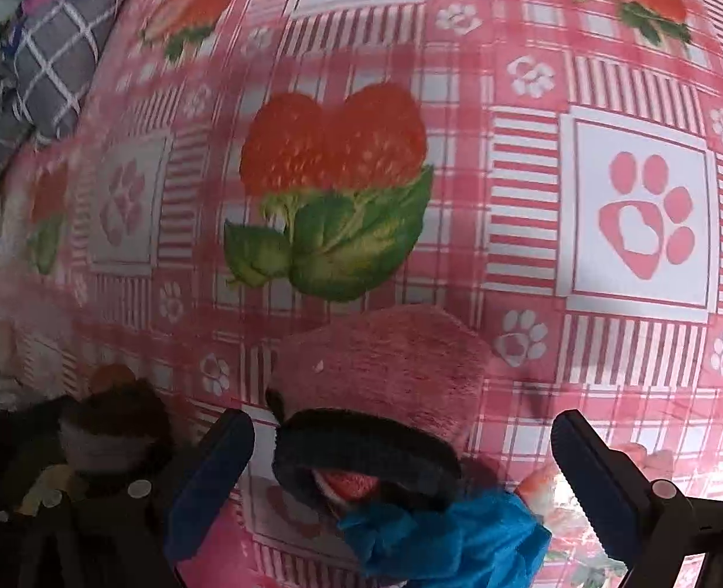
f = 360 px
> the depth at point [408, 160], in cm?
12.8 centimetres.
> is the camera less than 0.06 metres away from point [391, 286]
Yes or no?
No.
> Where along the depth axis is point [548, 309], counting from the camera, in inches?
4.5 inches.
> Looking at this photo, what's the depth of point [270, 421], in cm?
14.7 centimetres.
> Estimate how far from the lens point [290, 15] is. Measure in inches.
5.5 inches.
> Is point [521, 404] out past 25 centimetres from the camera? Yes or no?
No.
